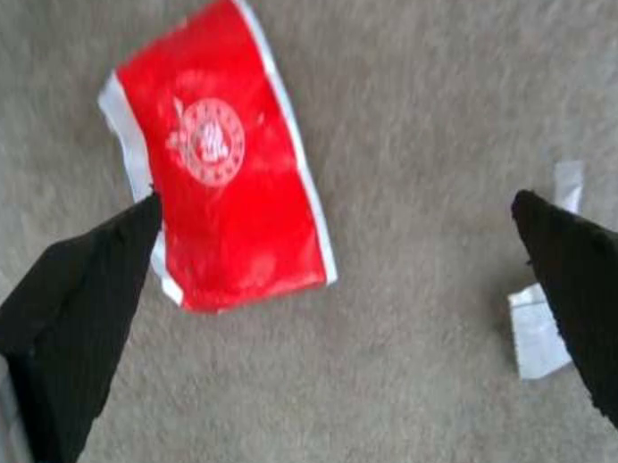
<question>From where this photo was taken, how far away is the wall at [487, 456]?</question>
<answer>not visible</answer>
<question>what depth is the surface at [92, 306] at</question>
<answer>8.5 centimeters</answer>
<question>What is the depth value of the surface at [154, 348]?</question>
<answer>27.6 centimeters</answer>
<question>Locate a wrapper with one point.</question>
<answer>[225, 167]</answer>
